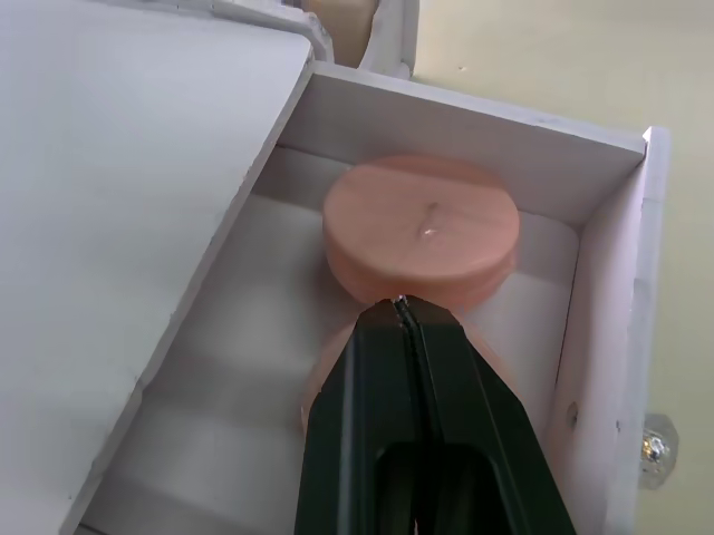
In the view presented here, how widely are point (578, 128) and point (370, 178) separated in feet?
0.179

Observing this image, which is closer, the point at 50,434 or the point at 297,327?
the point at 50,434

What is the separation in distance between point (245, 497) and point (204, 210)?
6.8cm

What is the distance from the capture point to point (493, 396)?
0.065 meters

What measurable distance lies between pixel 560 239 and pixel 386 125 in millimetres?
64

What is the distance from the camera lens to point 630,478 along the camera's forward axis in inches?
2.92

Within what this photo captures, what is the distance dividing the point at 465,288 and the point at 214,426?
0.072 meters

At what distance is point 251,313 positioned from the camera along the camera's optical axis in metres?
0.123

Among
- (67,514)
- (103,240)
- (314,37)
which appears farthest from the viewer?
(314,37)

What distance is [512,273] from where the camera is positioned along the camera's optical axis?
0.131m

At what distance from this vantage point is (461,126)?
0.385ft

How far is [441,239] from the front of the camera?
4.35 inches

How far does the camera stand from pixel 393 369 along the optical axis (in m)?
0.065

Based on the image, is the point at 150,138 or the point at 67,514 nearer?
the point at 67,514

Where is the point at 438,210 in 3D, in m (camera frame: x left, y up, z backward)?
(-0.022, 0.015, -0.115)

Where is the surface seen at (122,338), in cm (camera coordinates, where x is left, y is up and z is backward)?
(4.5, -1.4, -8.3)

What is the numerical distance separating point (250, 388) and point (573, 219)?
0.349 feet

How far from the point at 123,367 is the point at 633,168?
0.126m

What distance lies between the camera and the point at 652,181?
0.332 ft

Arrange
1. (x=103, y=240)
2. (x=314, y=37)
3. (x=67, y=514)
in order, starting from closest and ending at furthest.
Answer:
1. (x=67, y=514)
2. (x=103, y=240)
3. (x=314, y=37)

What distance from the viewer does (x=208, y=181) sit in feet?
0.317

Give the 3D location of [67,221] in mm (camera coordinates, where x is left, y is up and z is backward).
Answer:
(63, 10, -95)

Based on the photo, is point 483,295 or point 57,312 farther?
point 483,295
